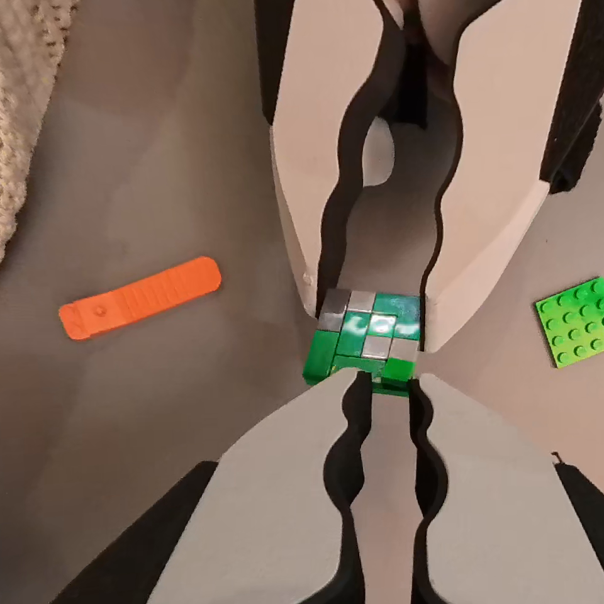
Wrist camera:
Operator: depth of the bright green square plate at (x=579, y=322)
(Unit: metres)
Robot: approximately 0.216 metres
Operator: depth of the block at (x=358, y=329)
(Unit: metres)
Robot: approximately 0.155 metres
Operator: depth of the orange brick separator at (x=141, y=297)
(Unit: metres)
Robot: approximately 0.250 metres
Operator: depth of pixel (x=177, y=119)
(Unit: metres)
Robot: approximately 0.258 metres
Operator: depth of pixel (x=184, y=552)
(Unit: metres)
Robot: approximately 0.074 metres
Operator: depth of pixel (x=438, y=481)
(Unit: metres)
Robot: approximately 0.085 metres
